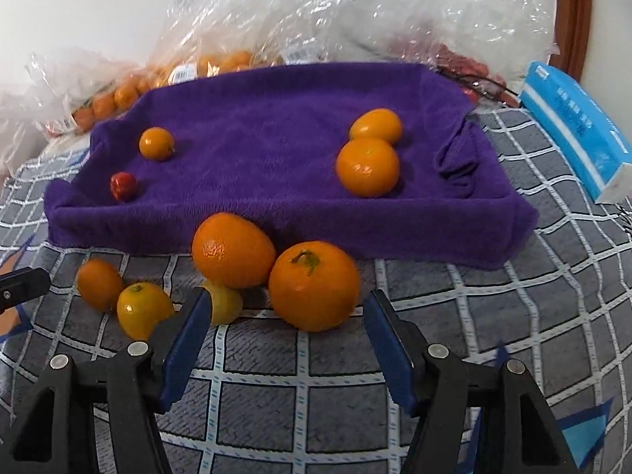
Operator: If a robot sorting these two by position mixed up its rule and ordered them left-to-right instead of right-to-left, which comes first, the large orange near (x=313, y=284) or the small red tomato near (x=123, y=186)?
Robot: the small red tomato
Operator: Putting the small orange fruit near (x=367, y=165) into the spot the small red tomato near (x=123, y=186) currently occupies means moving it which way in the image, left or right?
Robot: left
